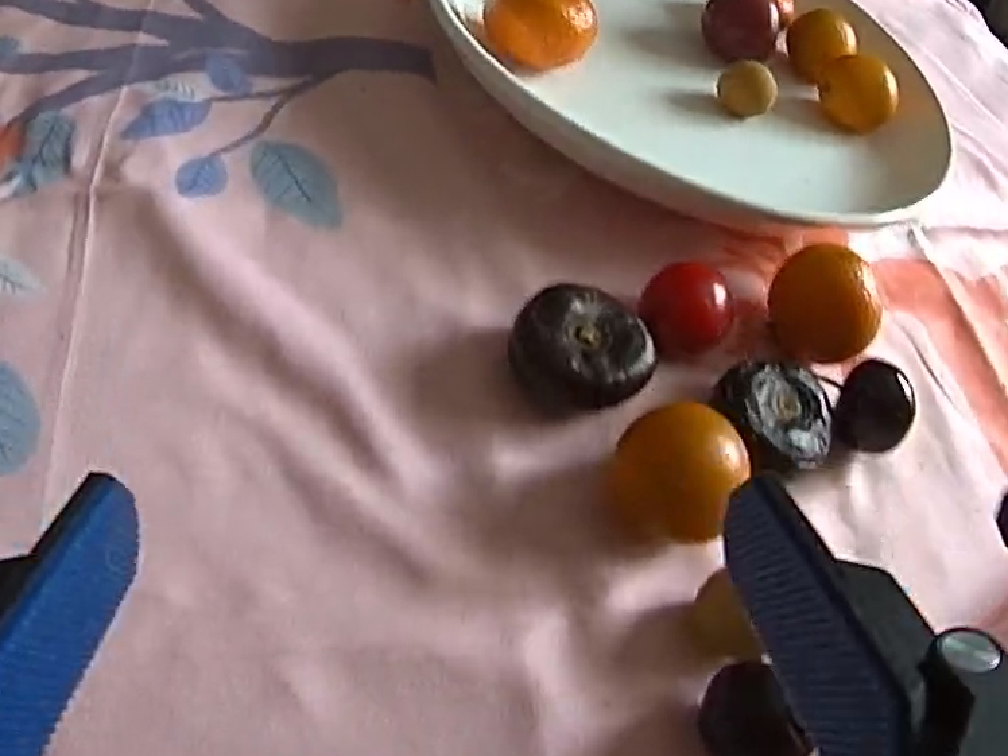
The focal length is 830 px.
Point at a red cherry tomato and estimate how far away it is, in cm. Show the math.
Position in the image: (685, 307)
Edges: (667, 267), (708, 349)
Size in pixels = sqrt((708 - 667)^2 + (349 - 267)^2) = 92 px
Real size: about 2.8 cm
Depth = focal length * real size / size in pixels = 830 * 2.8 / 92 = 25.3 cm
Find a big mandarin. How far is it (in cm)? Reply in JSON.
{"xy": [543, 22], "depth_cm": 30.9}
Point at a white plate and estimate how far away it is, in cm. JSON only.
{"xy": [632, 113], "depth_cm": 32.6}
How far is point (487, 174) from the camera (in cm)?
29.3
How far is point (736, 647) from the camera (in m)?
0.178
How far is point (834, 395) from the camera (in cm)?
24.8
